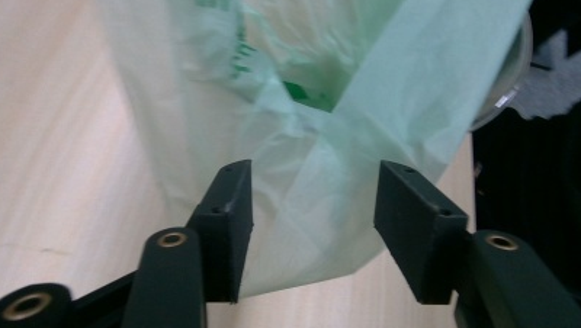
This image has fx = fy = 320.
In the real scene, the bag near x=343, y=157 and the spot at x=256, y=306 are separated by 15.1 centimeters, point to point.
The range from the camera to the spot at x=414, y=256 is 8.1 centimeters.
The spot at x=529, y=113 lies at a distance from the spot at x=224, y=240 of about 144.8 centimeters.
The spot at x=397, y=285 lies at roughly 25.0 centimeters from the camera.
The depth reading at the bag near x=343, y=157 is 13.6 centimeters.
